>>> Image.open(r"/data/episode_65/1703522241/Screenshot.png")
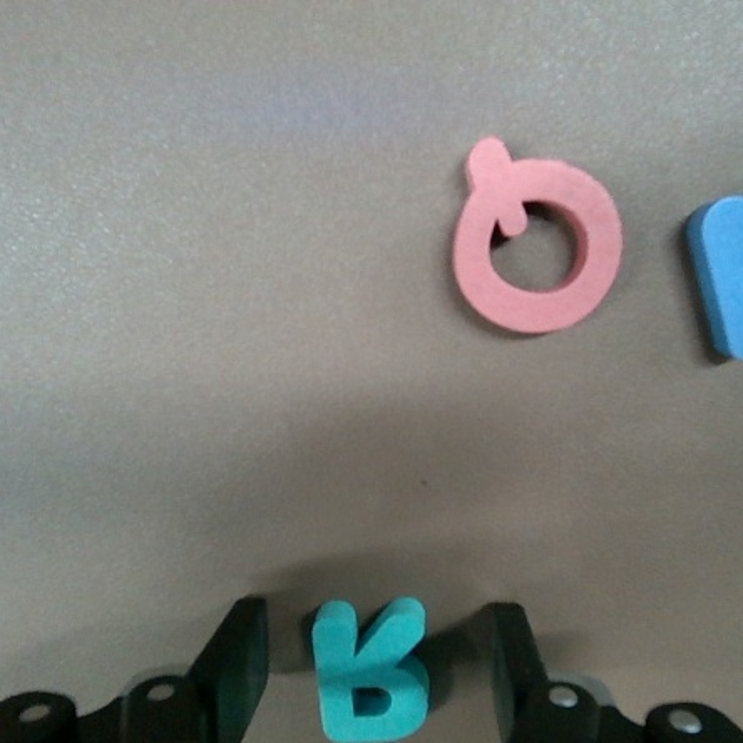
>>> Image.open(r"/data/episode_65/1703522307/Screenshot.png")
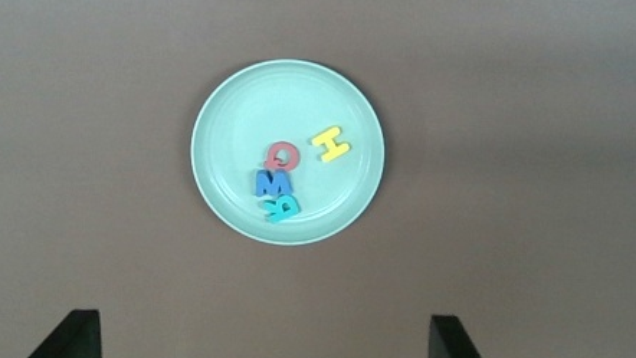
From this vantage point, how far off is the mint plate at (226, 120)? Roughly 58.8cm.
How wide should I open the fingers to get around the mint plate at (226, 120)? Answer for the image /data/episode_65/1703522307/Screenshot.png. Maybe 20.1cm.
